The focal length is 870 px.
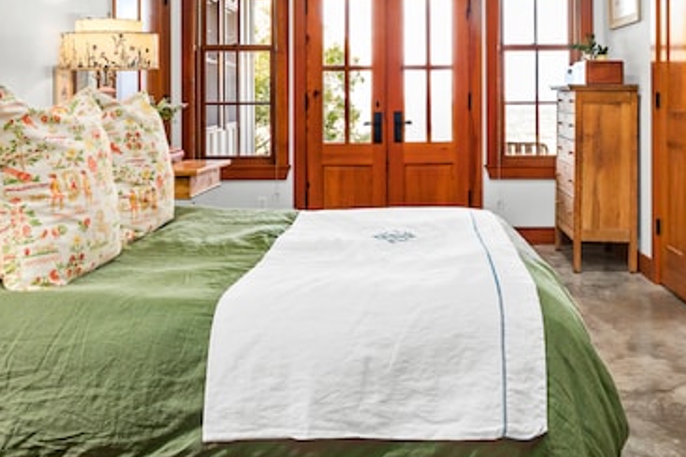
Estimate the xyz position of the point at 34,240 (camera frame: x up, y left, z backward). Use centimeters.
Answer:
(-3, 72, -204)

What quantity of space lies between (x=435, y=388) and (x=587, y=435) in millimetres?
320

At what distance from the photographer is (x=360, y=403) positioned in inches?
68.3

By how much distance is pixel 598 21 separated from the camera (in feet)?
20.8

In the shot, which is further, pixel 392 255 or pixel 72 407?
pixel 392 255

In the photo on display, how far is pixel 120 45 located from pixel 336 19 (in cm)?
274

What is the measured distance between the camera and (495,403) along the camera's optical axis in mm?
1721

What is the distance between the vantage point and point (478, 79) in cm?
643

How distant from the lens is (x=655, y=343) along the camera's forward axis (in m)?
3.93

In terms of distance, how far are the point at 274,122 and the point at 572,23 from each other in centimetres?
233

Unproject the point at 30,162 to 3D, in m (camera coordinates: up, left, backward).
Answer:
(0.16, 0.76, -2.11)

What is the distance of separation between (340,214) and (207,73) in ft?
11.6

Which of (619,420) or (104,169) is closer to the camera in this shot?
(619,420)

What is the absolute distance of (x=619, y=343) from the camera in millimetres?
3950

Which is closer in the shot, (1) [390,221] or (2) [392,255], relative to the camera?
(2) [392,255]

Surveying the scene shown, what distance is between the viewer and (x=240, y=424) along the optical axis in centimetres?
172

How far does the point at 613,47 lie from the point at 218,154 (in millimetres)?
2974

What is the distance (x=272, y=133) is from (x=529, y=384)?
4.93 meters

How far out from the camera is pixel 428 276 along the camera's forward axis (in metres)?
2.01

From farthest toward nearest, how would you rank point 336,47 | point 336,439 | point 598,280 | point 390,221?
1. point 336,47
2. point 598,280
3. point 390,221
4. point 336,439

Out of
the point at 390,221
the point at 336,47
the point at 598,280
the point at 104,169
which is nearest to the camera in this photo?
the point at 104,169

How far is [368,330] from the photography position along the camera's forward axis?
5.84 feet

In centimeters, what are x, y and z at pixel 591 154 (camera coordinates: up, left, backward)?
(47, -158, -552)
